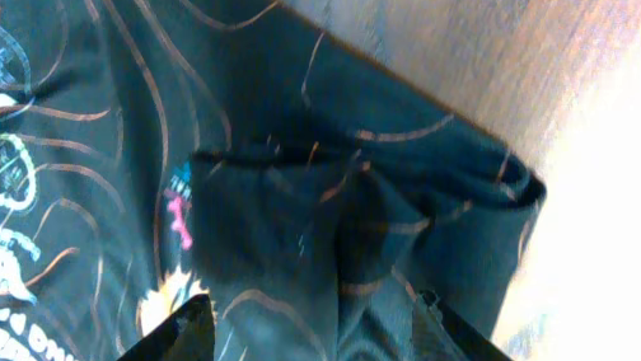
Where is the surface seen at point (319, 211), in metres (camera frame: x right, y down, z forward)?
(0.000, 0.009, 0.114)

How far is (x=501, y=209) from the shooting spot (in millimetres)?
100

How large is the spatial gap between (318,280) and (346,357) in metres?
0.029

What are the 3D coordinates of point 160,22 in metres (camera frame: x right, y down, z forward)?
(-0.049, -0.049, 0.125)

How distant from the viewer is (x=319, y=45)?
0.108 metres

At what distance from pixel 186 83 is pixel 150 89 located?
0.015 m

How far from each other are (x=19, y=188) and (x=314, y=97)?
0.518 feet

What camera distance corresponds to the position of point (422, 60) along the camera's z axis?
100 millimetres

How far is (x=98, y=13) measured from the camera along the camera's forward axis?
13.4cm

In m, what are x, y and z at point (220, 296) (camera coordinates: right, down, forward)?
(-0.031, 0.036, 0.129)

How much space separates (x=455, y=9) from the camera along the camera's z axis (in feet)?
0.308

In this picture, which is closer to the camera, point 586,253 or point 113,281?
point 586,253

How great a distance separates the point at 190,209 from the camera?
137 mm

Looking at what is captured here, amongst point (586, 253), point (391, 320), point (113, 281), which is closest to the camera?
point (586, 253)

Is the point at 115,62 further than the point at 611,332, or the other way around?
the point at 115,62

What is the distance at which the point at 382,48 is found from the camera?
10.3 cm

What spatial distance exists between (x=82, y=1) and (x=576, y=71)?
14.8cm

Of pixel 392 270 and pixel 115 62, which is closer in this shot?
pixel 392 270

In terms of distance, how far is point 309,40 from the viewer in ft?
0.357

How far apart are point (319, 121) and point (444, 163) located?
0.035 meters

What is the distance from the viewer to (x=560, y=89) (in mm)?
91

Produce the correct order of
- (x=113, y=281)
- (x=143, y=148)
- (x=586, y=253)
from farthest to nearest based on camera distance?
1. (x=113, y=281)
2. (x=143, y=148)
3. (x=586, y=253)

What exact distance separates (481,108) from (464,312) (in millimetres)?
54
